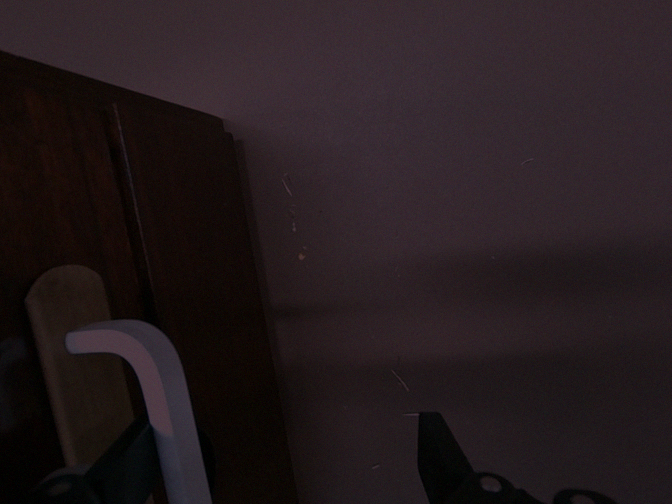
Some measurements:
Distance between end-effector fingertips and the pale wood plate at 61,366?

About 3.2 in

